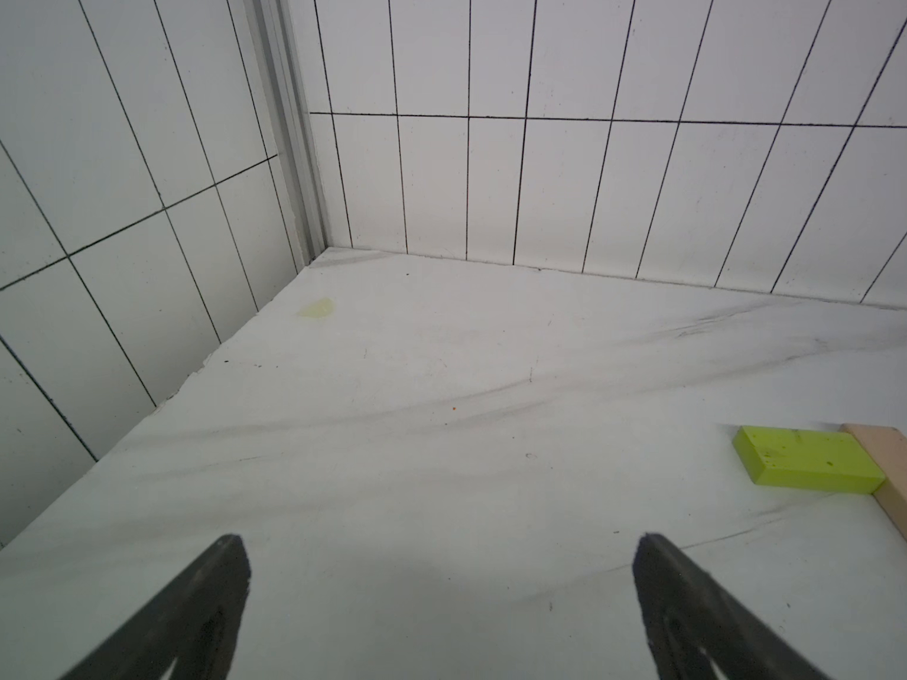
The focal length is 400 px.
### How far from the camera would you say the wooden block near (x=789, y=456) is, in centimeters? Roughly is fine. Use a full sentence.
The camera sees the wooden block near (x=789, y=456) at a depth of 22 centimeters.

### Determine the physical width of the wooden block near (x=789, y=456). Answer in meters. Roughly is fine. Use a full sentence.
For the wooden block near (x=789, y=456), the width is 0.03 meters.

